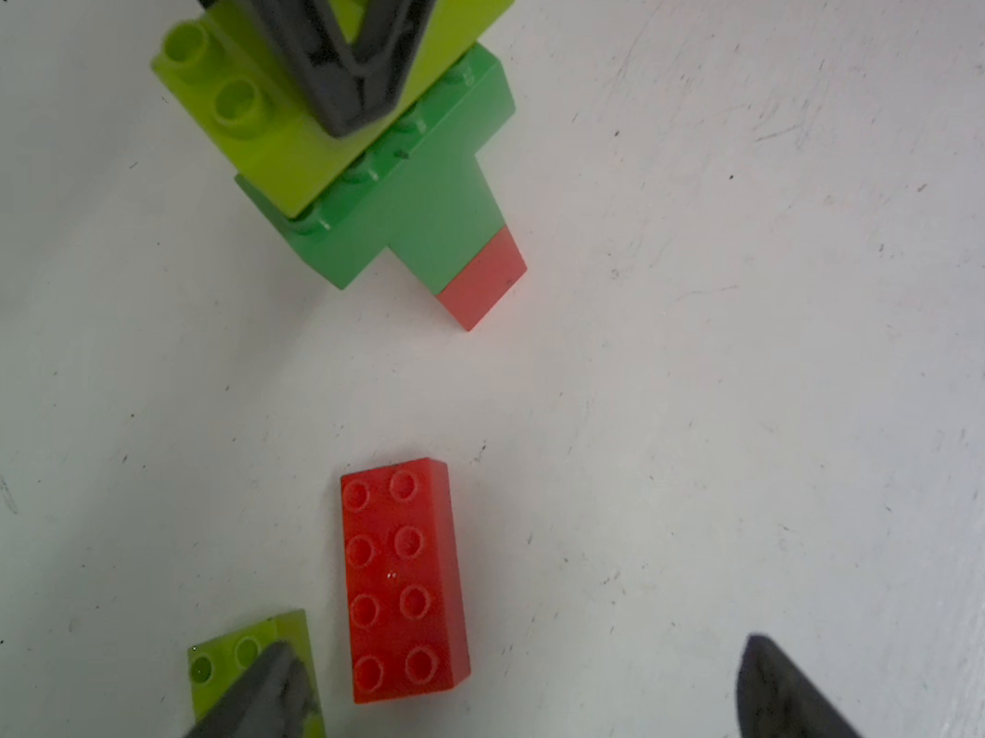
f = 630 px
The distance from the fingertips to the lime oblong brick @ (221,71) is 9.8 centimetres.
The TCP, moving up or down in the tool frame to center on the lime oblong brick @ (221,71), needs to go 7.6 centimetres up.
